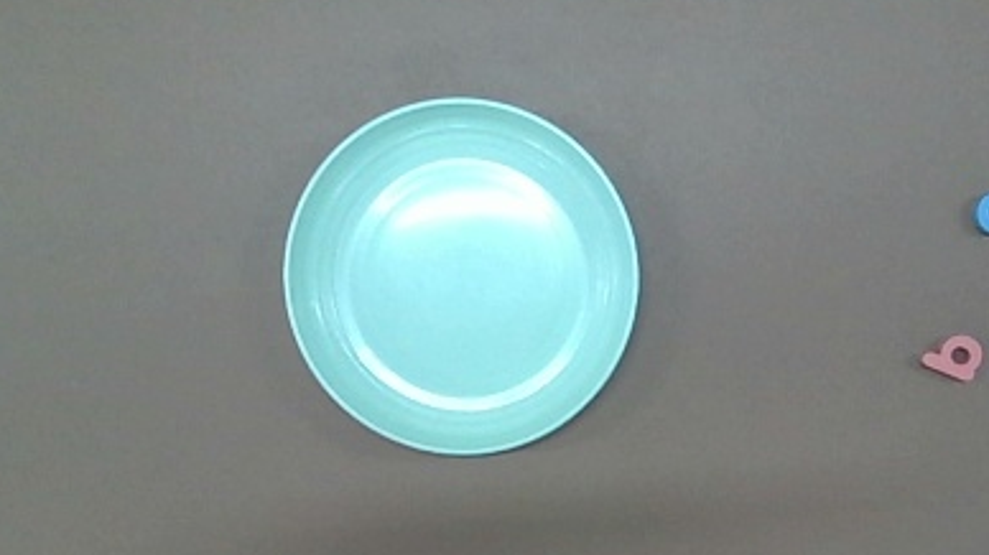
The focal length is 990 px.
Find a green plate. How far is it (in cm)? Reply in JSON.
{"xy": [460, 268], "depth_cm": 57.1}
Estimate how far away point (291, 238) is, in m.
0.548
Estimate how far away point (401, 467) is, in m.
0.591
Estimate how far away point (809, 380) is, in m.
0.584
